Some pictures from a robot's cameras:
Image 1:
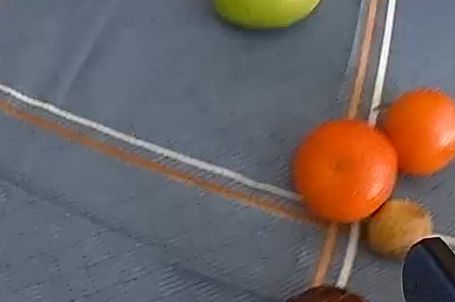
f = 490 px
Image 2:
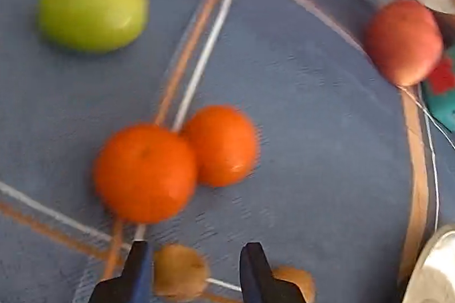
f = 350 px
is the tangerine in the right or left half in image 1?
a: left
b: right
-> b: right
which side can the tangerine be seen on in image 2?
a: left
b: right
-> a: left
